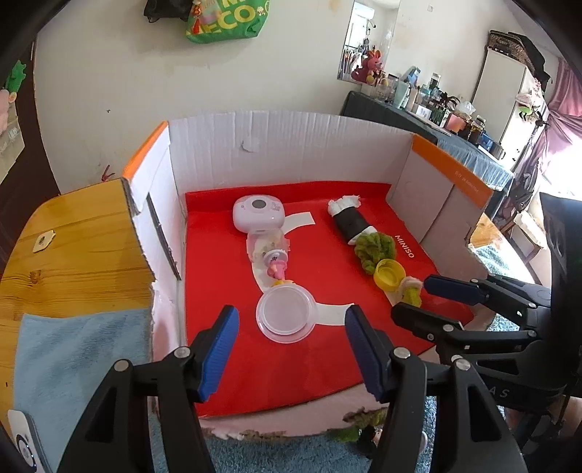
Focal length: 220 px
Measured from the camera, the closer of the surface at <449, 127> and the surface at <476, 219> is the surface at <476, 219>.
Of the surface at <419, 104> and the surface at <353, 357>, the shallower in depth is the surface at <353, 357>.
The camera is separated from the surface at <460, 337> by nine centimetres.
